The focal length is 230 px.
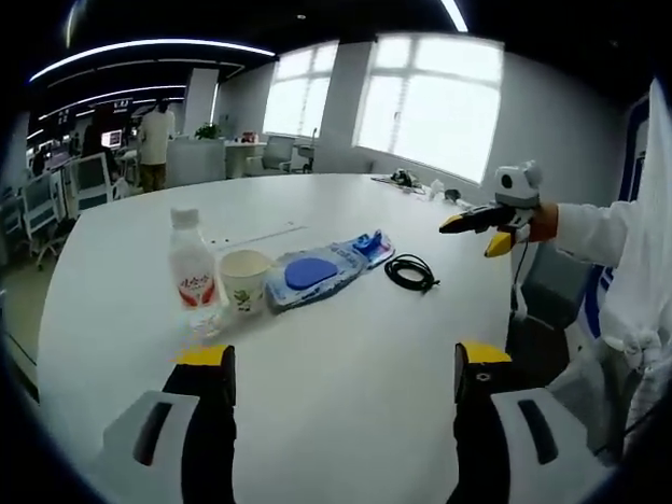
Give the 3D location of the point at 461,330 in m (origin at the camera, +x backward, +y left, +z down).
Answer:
(-0.351, -0.227, 0.144)

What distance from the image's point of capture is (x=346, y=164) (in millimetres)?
2954

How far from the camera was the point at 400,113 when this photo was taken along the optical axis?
2293mm

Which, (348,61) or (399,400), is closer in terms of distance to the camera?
(399,400)

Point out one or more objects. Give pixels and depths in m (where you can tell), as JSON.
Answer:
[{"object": "blue disc", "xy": [312, 275], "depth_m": 0.418}, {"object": "paper cup", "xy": [243, 280], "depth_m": 0.272}, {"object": "coiled black cable", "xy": [408, 274]}, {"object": "white desk", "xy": [349, 367], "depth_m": 0.268}, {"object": "water bottle", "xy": [192, 274]}]

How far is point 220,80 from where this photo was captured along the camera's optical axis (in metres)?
4.469

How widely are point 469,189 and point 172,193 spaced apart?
2.467 metres

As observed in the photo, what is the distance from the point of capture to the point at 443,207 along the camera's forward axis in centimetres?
124.4

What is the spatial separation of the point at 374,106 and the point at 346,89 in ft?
1.742

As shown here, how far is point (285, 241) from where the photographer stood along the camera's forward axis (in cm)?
53.6

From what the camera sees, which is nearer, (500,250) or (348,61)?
(500,250)

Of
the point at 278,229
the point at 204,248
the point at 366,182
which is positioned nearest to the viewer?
the point at 204,248

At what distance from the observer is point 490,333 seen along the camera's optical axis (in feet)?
1.130

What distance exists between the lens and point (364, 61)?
225.8 cm

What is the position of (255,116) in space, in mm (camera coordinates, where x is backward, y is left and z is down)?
(-4123, 1795, -2947)

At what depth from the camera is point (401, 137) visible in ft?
7.855

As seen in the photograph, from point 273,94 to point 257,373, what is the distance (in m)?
4.908

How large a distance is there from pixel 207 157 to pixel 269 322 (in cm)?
150.8
